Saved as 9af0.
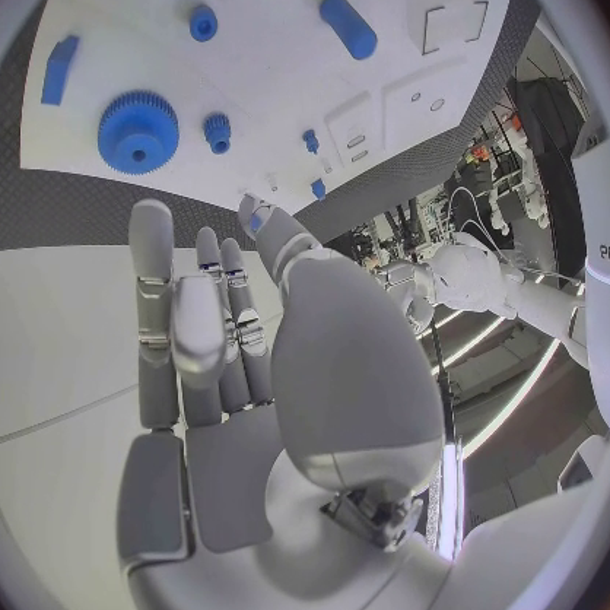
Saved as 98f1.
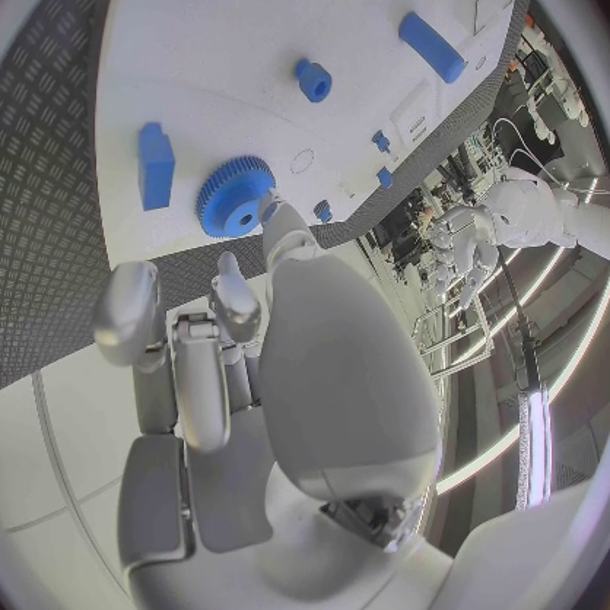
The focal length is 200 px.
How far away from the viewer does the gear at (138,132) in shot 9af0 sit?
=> In camera coordinates, the gear at (138,132) in shot 9af0 has a depth of 76 millimetres.
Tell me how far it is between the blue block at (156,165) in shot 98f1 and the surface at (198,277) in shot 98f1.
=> The Euclidean distance from the blue block at (156,165) in shot 98f1 to the surface at (198,277) in shot 98f1 measures 187 millimetres.
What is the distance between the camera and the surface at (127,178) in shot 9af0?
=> Looking through the camera, the surface at (127,178) in shot 9af0 is about 121 millimetres away.
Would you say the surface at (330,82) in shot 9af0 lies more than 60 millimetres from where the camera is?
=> yes
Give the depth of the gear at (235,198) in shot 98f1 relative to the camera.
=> In camera coordinates, the gear at (235,198) in shot 98f1 has a depth of 112 millimetres.
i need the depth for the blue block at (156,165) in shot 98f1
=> From the lens, the blue block at (156,165) in shot 98f1 is about 51 millimetres away.
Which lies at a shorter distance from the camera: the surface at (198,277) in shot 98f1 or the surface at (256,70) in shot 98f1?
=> When the surface at (198,277) in shot 98f1 and the surface at (256,70) in shot 98f1 are compared by distance to the camera, the closer is the surface at (256,70) in shot 98f1.
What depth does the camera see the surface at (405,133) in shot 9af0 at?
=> The scene depth at the surface at (405,133) in shot 9af0 is 228 millimetres.
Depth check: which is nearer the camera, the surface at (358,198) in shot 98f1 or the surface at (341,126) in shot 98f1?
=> Between the surface at (358,198) in shot 98f1 and the surface at (341,126) in shot 98f1, the lens is nearest to the surface at (341,126) in shot 98f1.
